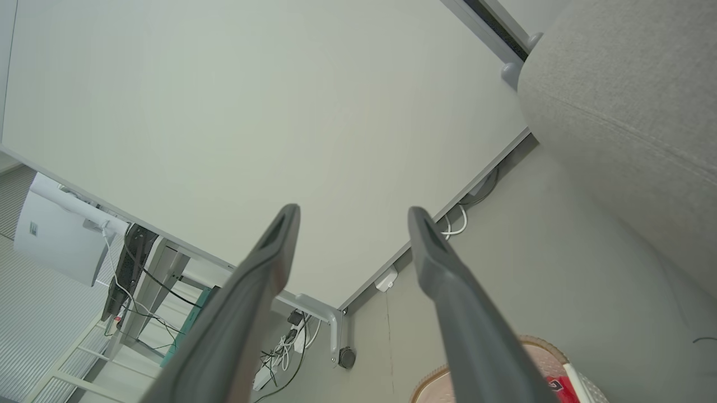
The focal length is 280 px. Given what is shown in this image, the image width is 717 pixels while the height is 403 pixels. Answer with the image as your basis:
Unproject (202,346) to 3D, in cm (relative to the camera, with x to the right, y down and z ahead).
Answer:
(-3.2, 3.1, 5.7)

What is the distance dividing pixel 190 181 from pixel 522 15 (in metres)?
0.930

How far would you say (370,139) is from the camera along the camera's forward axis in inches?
28.41

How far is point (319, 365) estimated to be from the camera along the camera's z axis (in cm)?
111.6

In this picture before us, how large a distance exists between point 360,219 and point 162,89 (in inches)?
24.29

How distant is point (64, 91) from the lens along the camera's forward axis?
2.125 ft

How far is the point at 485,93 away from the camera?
665mm

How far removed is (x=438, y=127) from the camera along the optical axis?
707mm

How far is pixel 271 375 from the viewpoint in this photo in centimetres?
146.1

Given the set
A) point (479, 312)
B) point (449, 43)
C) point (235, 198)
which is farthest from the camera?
point (235, 198)

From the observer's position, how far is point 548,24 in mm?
589

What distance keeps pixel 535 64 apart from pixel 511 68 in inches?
12.39

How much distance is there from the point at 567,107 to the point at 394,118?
0.436m

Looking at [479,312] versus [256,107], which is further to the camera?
[256,107]

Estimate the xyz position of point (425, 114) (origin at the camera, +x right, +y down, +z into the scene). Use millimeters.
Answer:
(176, -218, 689)

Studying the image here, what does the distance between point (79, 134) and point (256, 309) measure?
0.976m

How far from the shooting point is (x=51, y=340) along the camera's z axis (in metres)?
1.963

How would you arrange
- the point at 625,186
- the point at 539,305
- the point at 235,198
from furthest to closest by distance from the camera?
the point at 235,198 → the point at 539,305 → the point at 625,186

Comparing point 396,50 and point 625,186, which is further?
point 396,50

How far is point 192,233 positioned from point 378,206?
0.599 meters

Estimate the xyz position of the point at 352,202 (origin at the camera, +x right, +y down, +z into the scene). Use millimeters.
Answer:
(-9, 6, 821)

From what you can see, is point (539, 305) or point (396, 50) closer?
point (539, 305)

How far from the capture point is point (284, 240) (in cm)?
8.9
